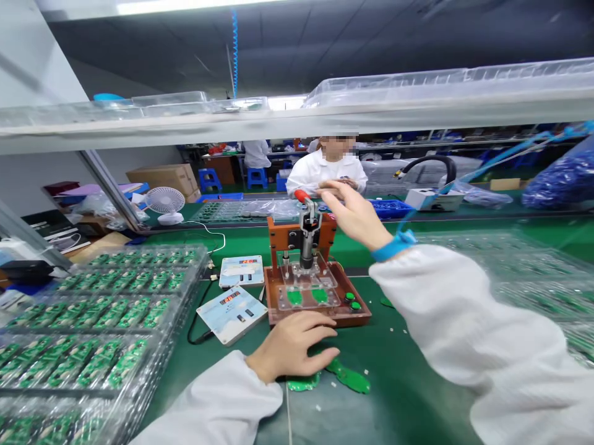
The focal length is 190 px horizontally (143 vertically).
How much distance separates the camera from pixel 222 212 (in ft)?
3.194

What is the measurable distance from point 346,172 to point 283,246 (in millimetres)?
1060

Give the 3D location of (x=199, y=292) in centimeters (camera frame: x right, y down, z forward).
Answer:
(-25.6, 24.8, 47.7)

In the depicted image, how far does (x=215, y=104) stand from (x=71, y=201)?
1.286 meters

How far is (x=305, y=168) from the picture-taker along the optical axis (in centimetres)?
117.3

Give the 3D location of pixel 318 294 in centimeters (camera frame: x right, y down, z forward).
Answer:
(4.2, 19.6, 41.1)

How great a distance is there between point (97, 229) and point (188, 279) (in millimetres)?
673

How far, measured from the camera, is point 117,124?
10.91 inches

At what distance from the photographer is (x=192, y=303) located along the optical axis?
0.443 metres

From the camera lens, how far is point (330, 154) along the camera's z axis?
1.069 m

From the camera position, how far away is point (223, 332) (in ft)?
1.193

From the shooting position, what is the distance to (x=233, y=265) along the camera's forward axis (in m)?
0.538

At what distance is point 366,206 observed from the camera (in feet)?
0.975

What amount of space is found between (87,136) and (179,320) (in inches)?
19.74

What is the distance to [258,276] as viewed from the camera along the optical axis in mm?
511

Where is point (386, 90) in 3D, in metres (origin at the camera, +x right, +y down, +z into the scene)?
(0.128, -0.259, 0.309)
